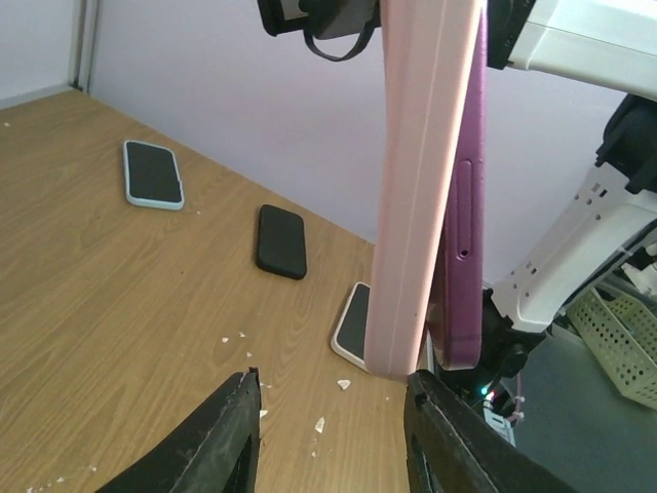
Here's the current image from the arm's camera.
Operator: If the purple phone at column 455, row 298 must leave the photo by the nearest side, which way does it travel, right or left?
Robot: right
Operator: Which direction, right or left, would you tug the purple phone at column 455, row 298 to get it farther from the middle of the image?
Robot: right
